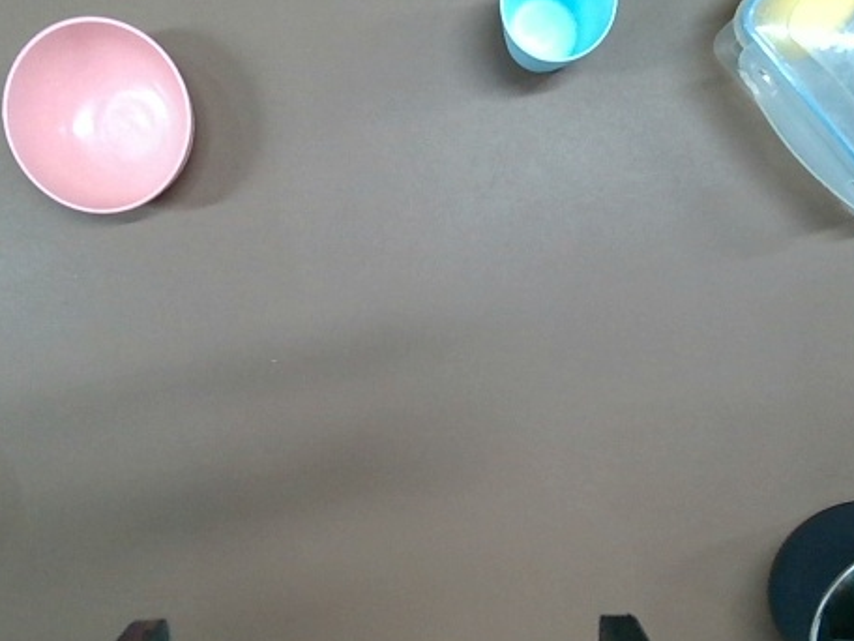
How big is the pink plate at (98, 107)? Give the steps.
Actual size ≈ 13.6 cm
Edge pixels: (32, 180), (162, 50)
Apparent size = √((162 - 32)² + (180 - 50)²) = 184 px
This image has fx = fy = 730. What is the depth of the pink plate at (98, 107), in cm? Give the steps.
Distance from the camera = focal length × actual size / apparent size = 730 × 13.6 / 184 = 54.0 cm
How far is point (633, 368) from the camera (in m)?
0.592
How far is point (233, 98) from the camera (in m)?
0.560
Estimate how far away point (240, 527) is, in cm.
62.1
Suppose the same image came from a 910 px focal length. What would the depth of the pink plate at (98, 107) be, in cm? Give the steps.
Distance from the camera = focal length × actual size / apparent size = 910 × 13.6 / 184 = 67.3 cm
